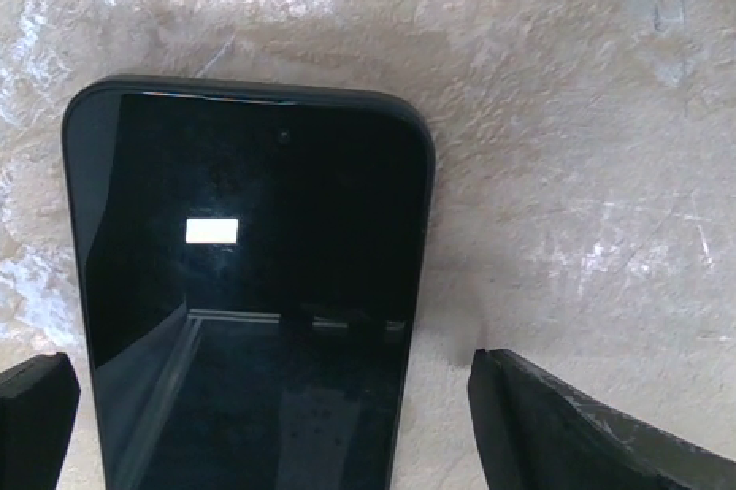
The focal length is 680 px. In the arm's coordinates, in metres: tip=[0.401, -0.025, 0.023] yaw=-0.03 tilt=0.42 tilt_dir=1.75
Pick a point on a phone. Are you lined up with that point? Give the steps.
Phone: pixel (249, 340)
Where the gripper would land: (275, 359)
Gap right in the picture ≈ -0.005 m
Gap up in the picture ≈ 0.005 m
Picture right, in the arm's axes = (cos(yaw), sin(yaw)) = (cos(-0.03), sin(-0.03)) = (1.000, -0.030)
Picture up, in the arm's axes = (-sin(yaw), cos(yaw)) = (0.030, 1.000)
Move = gap right × picture right + gap up × picture up = -0.005 × (1.000, -0.030) + 0.005 × (0.030, 1.000) = (-0.005, 0.005) m
Goal = tip + move = (0.401, -0.025) + (-0.005, 0.005) = (0.396, -0.020) m
Length of the move = √((-0.005)² + 0.005²) = 0.007 m
Lined up (within 0.02 m)? 0.007 < 0.02, so yes
